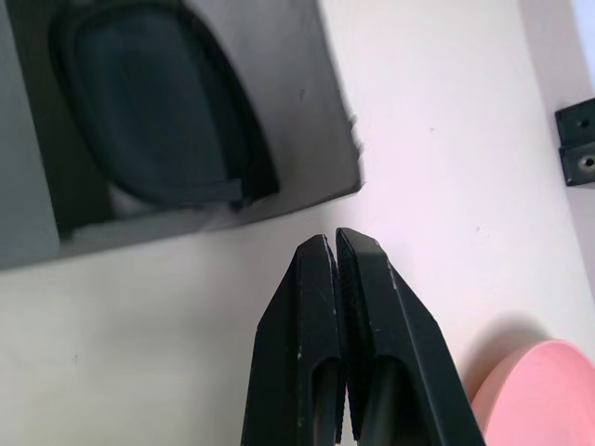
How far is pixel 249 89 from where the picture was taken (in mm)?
144

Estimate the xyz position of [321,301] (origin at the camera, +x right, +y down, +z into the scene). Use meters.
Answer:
(0.005, 0.014, 0.067)

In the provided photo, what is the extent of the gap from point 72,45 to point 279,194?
8.3cm

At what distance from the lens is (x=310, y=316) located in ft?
0.210

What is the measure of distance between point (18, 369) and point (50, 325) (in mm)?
13

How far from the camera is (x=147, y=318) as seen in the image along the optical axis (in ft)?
0.390

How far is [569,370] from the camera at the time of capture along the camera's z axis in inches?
10.62

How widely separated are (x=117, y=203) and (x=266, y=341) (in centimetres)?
7.4

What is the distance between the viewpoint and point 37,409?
0.099 meters

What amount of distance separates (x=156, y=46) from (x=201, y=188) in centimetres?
5.3

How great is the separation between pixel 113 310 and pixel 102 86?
0.070 m

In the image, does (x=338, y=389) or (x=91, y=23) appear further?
(x=91, y=23)

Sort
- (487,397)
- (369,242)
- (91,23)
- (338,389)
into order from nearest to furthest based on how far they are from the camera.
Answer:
(338,389) < (369,242) < (91,23) < (487,397)

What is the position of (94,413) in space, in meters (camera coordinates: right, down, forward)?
(-0.058, 0.055, 0.106)

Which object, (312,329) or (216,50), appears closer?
(312,329)

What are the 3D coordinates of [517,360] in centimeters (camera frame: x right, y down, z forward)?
(13.8, 8.4, 22.4)

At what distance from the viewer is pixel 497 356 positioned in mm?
237

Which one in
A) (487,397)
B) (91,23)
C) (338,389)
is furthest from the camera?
(487,397)

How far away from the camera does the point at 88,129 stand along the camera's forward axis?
0.356 ft

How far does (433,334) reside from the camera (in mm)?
64

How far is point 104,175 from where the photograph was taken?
4.31 inches

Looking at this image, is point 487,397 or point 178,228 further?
point 487,397
